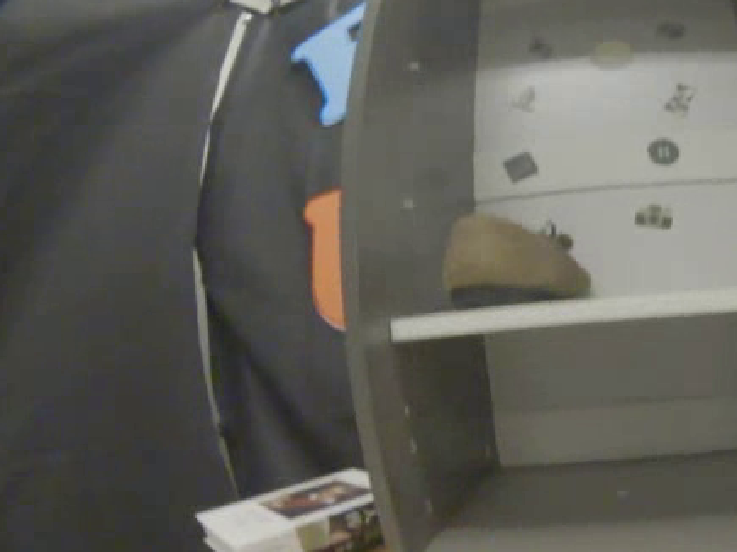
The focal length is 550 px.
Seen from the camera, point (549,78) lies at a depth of 65 cm.
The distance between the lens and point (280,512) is 60 cm.
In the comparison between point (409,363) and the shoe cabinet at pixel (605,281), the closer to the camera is point (409,363).
